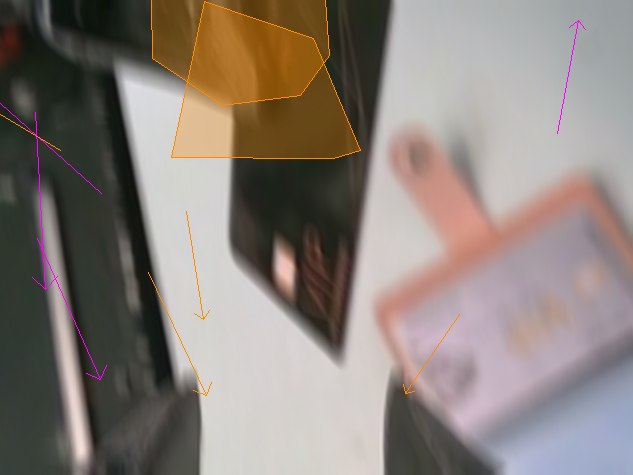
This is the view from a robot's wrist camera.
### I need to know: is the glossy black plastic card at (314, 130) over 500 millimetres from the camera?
No

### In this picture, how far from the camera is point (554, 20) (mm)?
~379 millimetres

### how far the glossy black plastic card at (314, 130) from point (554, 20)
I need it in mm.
~229 millimetres

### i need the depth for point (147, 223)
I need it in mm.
~475 millimetres

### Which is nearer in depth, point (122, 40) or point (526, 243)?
Point (122, 40)

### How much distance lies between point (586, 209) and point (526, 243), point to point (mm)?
~26 millimetres

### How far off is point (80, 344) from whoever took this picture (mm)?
~464 millimetres

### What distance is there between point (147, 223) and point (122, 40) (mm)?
~252 millimetres

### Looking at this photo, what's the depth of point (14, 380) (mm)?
~475 millimetres

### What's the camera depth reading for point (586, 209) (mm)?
~344 millimetres

